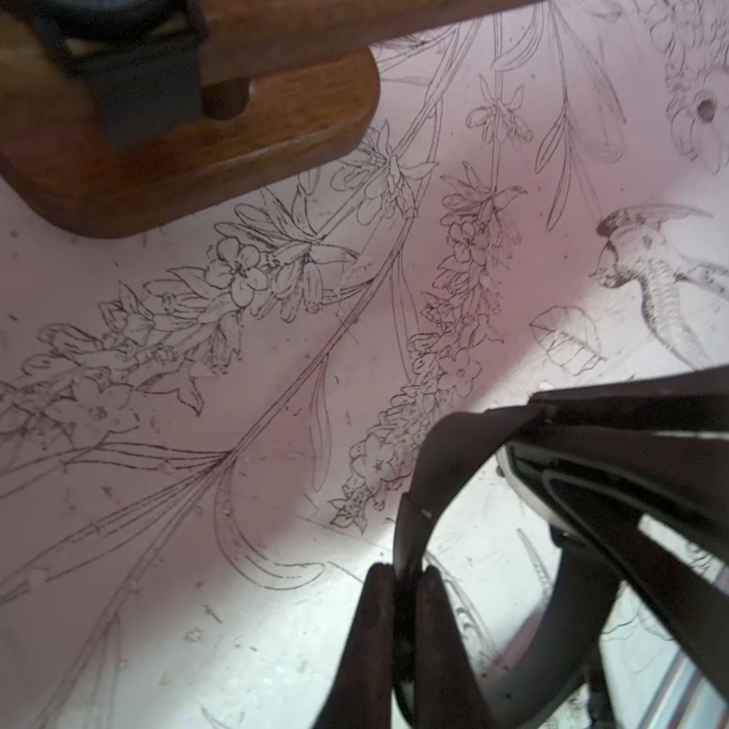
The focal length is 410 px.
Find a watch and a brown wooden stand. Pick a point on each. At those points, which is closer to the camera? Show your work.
Watch: pixel (119, 44), depth: about 6.9 cm
Brown wooden stand: pixel (103, 193), depth: about 11.9 cm
Depths: 6.9 < 11.9
Answer: watch
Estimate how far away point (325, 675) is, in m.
0.144
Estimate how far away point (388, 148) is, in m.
0.180
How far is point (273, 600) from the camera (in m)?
0.141
